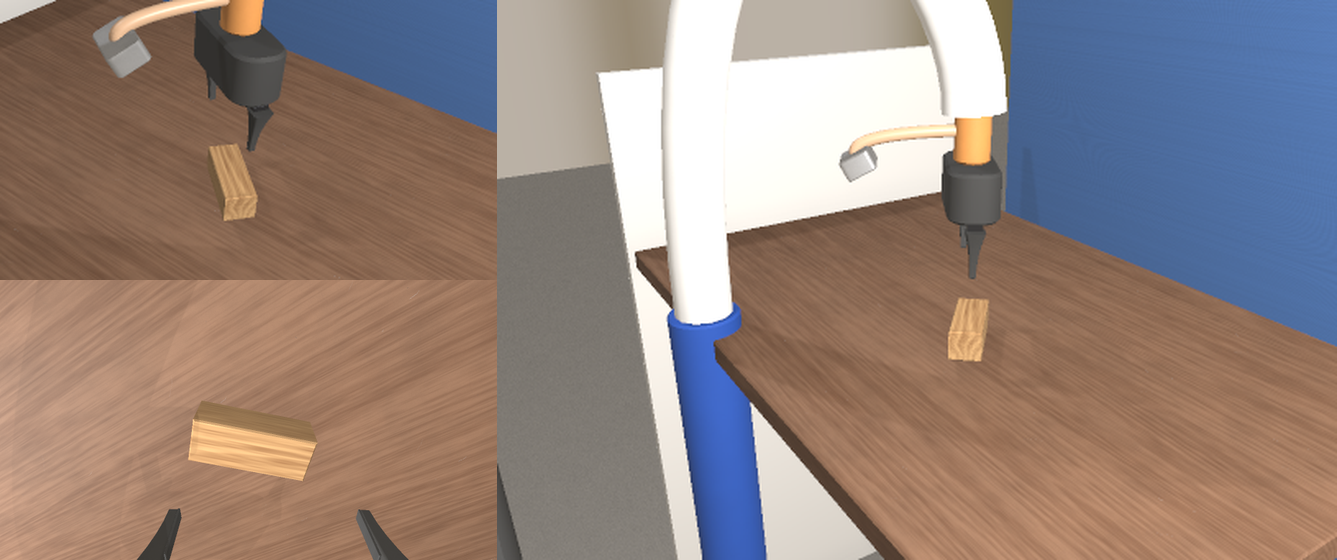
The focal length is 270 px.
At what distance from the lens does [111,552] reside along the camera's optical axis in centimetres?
32.3

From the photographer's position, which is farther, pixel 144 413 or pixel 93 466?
pixel 93 466

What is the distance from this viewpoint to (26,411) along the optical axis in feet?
0.788

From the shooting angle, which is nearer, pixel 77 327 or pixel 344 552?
pixel 77 327

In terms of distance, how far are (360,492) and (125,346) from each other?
0.829 ft

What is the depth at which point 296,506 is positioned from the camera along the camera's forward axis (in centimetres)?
28.2

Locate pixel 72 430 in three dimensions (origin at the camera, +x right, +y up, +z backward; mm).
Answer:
(-161, -10, -248)

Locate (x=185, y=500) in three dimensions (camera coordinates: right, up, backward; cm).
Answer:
(-6.5, -8.4, -28.2)

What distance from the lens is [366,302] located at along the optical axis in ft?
0.628

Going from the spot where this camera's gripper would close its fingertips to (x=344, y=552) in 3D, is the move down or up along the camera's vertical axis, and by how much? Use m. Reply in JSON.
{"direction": "down", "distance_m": 0.099}

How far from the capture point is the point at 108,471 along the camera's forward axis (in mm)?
268

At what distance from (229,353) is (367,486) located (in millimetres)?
186

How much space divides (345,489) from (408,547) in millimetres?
117

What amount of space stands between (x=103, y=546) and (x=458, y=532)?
0.401 m

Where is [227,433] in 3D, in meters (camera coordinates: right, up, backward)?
(-0.015, -0.010, -0.202)

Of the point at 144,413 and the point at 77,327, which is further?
the point at 144,413

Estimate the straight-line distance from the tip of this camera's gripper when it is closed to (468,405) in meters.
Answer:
0.197

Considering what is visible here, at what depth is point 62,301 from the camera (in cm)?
19.7

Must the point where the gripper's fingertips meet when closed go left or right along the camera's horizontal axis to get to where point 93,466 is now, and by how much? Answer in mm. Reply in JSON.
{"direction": "left", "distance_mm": 163}

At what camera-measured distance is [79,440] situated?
252 mm

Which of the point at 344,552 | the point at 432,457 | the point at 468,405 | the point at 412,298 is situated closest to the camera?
the point at 412,298

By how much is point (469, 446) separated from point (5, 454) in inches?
17.11

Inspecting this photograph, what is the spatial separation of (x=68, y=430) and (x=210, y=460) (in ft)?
0.462

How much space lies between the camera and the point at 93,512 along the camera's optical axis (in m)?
0.295

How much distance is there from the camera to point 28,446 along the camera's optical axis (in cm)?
25.7

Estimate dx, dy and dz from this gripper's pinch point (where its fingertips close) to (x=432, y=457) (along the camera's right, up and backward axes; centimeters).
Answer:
(15.8, 1.7, -9.8)

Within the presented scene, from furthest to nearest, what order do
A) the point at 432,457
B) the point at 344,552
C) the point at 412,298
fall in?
the point at 344,552
the point at 432,457
the point at 412,298
